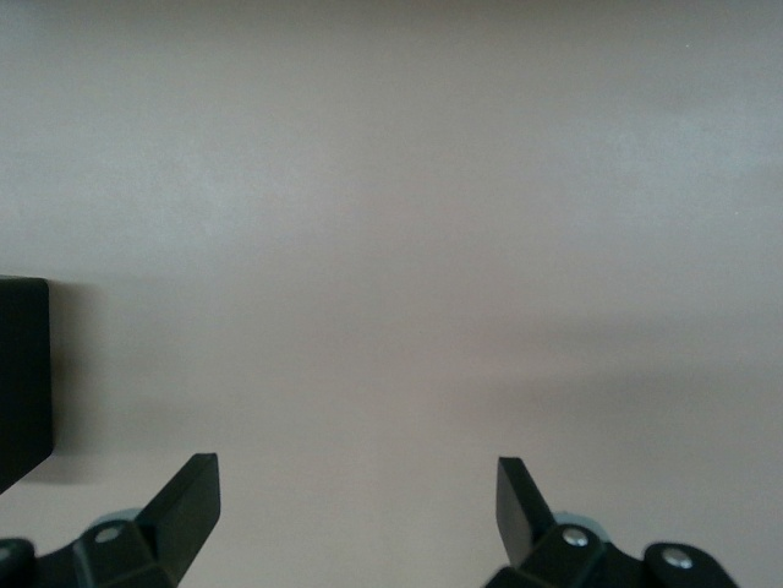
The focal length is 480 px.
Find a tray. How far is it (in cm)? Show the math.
Location: (21, 374)
Opposite edges: (27, 278), (27, 473)
Apparent span = 473 - 278 = 195 px
Real span ≈ 22.3 cm
Distance from the camera = focal length · real span / apparent span = 480 · 22.3 / 195 = 54.9 cm
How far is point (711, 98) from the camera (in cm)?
52.3
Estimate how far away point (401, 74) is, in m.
0.529
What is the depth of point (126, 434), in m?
0.577
